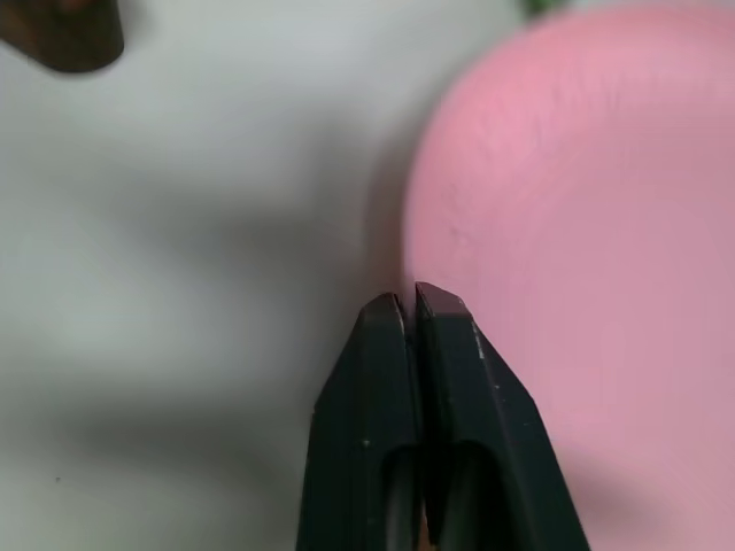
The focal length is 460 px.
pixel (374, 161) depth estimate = 12.8 centimeters
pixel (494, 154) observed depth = 12.4 centimeters
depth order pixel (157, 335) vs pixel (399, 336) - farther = Pixel (157, 335)
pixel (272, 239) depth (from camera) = 11.4 centimeters
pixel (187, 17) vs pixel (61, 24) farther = Pixel (187, 17)
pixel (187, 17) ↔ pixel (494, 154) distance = 9.4 centimeters
